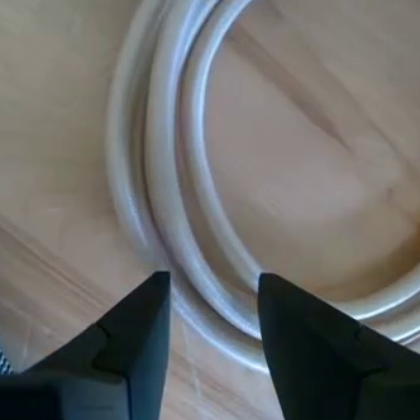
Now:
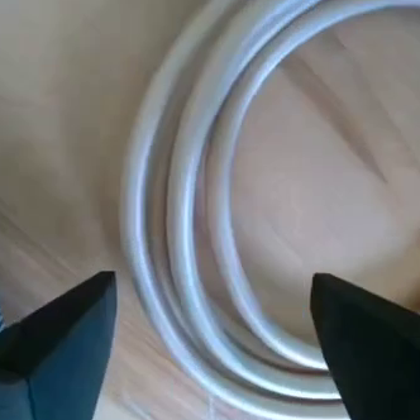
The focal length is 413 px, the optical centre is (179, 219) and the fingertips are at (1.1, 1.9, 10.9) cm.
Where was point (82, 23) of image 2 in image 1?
[32, 17]
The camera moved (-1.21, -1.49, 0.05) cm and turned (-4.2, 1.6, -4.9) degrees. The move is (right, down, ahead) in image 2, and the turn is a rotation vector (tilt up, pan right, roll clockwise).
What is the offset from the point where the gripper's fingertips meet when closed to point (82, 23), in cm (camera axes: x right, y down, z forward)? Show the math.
In image 1: (32, 17)
Lens distortion: small
With the camera's turn undone = (32, 17) rotated by (4.2, -1.6, 4.9) degrees = (33, -37)
Shift in y = -37 - 23 = -60 px
Pixels from centre = -37 - 219 = -256 px
Depth = (focal length · move down - pixels from centre · move ahead) / shift = (413 · (-1.49) - (-256) · 0.05) / (-60) = (-615.37 - (-12.8)) / (-60) = -602.57 / (-60) = 10.0 cm
Right of the camera = (x - centre x) · depth / focal length = (82 - 179) · 10.0 / 413 = -2.3 cm
Down from the camera = (y - centre y) · depth / focal length = (23 - 219) · 10.0 / 413 = -4.7 cm
Offset = (right, down, depth) - fingertips = (-2.3, -4.7, 10.0) - (1.1, 1.9, 10.9) = (-3.4, -6.6, -0.9) cm
Between the fingers? no
